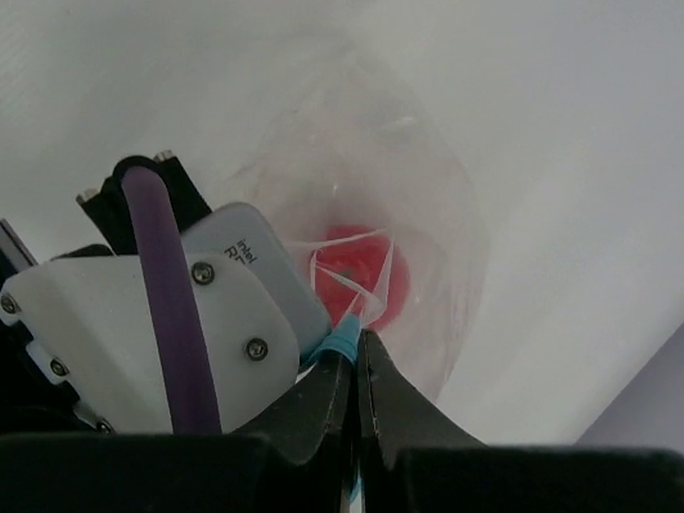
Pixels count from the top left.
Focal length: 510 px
1. How far off is point x=549, y=192 from whoever took this picture?
1. 2108 millimetres
2. 991 millimetres
3. 466 millimetres
3. 466 millimetres
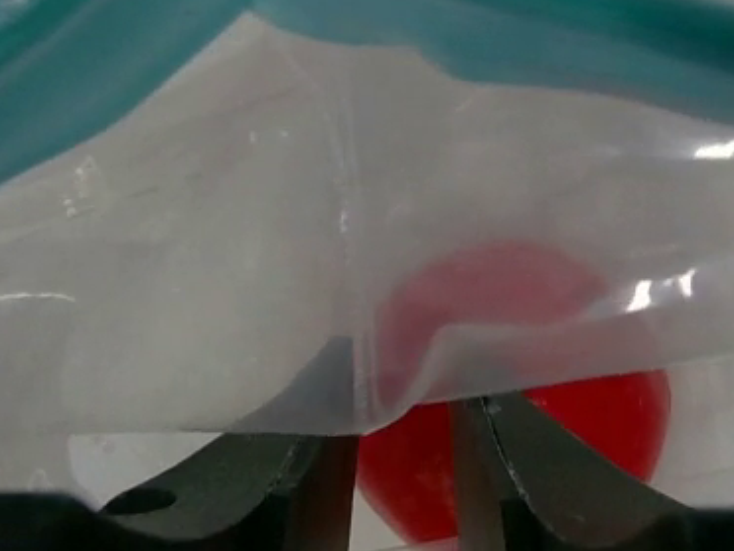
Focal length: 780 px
2. How far off is point x=324, y=212 from whoever took this picture?
1. 831 millimetres
2. 462 millimetres
3. 257 millimetres
4. 1495 millimetres
3. 257 millimetres
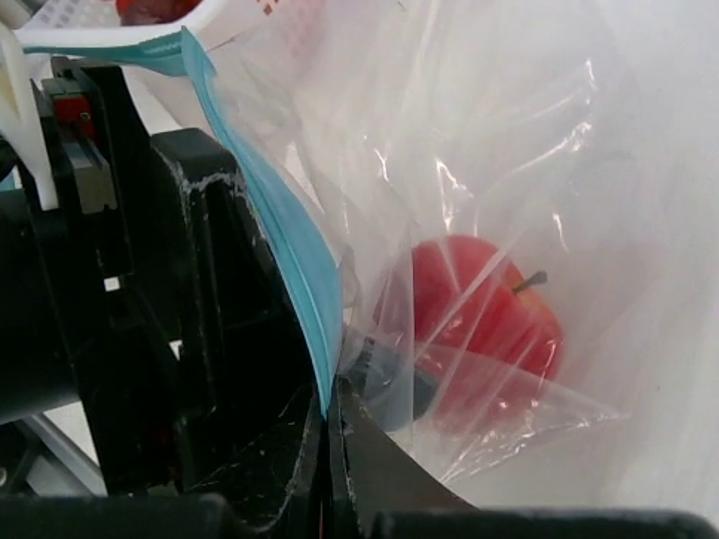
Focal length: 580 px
3. How far off is point x=28, y=94 from whoever took this picture?
1. 181 millimetres
2. 102 millimetres
2. 102 millimetres
